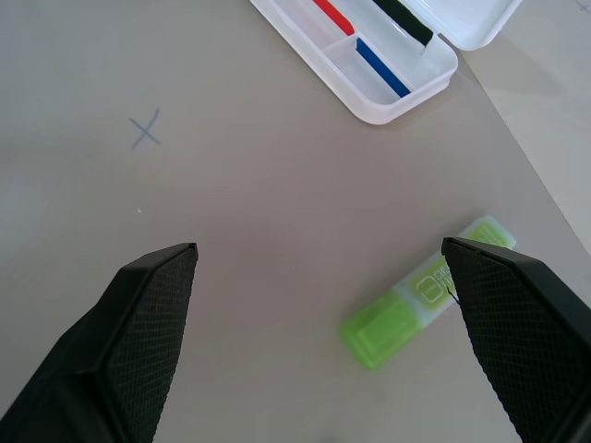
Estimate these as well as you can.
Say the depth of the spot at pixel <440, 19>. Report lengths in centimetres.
Somewhere near 25.6cm.
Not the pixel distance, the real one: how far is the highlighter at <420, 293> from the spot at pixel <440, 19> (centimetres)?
About 19.6cm, straight-line.
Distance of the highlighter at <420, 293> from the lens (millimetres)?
Roughly 193mm from the viewpoint.
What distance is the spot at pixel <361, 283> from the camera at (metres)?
0.198m from the camera.
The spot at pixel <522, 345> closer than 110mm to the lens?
Yes
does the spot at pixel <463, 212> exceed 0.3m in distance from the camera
No
